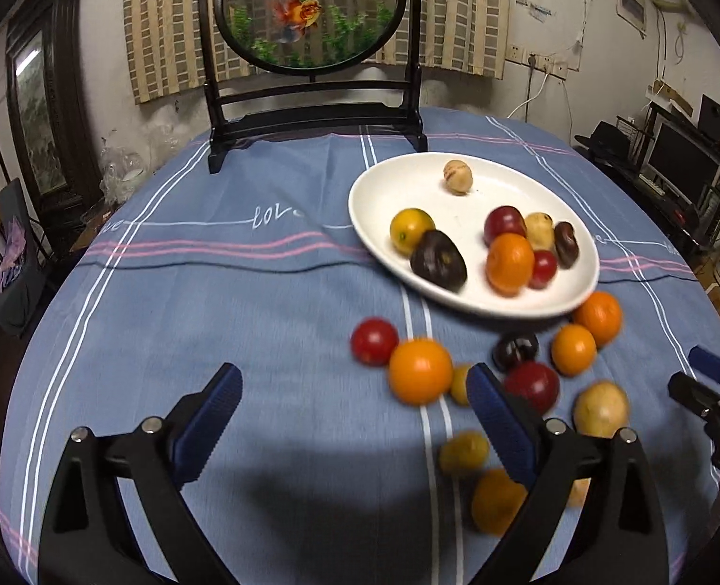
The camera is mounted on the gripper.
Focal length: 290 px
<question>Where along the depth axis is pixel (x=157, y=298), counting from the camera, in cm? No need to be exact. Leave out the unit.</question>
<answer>21</answer>
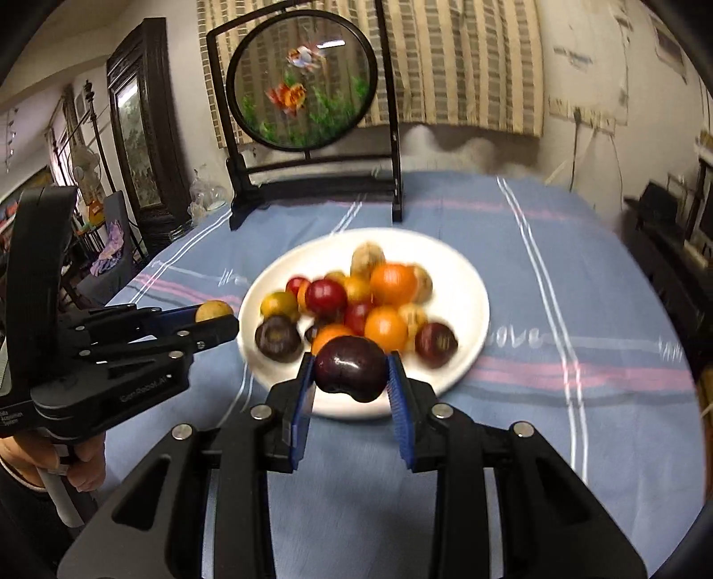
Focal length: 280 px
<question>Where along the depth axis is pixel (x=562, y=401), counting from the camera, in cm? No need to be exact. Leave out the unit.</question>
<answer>17</answer>
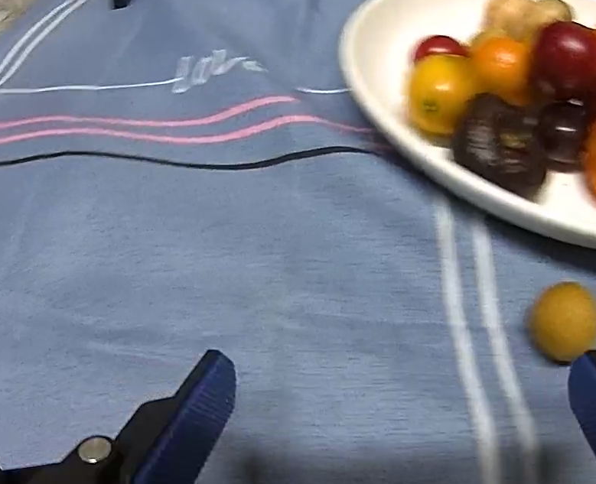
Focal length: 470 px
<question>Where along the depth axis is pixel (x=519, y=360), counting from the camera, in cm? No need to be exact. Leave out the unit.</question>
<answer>15</answer>
